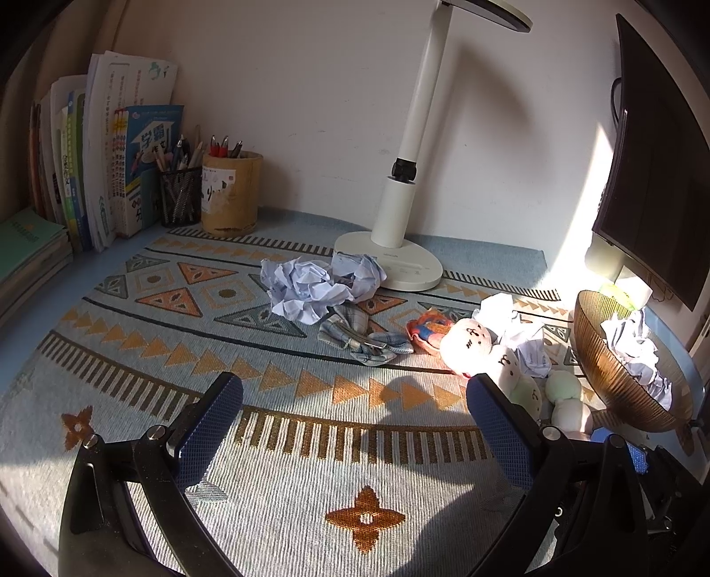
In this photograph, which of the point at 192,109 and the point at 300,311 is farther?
the point at 192,109

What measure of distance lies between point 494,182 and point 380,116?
0.228 metres

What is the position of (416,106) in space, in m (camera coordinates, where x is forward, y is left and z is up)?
(0.292, -0.086, 0.253)

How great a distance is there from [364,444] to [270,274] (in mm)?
178

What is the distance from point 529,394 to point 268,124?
1.619ft

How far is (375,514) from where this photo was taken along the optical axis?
0.117 m

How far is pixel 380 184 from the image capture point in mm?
421

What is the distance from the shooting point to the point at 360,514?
0.383 ft

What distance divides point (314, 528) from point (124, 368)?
0.178m

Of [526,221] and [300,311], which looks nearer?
[300,311]

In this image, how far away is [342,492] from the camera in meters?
0.127

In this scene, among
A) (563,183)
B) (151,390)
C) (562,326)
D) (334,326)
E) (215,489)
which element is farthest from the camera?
(563,183)

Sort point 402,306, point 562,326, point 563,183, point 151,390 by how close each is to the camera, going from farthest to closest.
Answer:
1. point 563,183
2. point 562,326
3. point 402,306
4. point 151,390

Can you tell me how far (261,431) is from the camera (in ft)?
0.495

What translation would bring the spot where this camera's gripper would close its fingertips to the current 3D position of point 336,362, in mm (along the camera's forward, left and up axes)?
(85, 12, -18)

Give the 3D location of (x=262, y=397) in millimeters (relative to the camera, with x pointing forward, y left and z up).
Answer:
(173, 61, -70)

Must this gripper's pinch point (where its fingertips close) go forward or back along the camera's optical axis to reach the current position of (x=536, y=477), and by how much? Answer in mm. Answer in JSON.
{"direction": "back", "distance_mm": 84}

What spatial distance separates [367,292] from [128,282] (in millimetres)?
273

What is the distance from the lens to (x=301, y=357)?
0.698ft

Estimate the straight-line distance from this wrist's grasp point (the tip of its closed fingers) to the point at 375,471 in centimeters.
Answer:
7.4

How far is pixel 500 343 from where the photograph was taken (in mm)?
236

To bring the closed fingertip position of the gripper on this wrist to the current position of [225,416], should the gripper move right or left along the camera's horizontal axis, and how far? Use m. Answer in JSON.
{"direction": "left", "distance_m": 0.047}

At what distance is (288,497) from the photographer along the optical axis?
11.9 centimetres

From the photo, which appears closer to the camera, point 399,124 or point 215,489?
point 215,489

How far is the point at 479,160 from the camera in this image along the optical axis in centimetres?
38.5

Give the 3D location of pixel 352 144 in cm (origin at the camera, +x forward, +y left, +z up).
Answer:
(38.7, -0.1, 24.1)

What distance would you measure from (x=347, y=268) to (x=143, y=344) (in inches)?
8.35
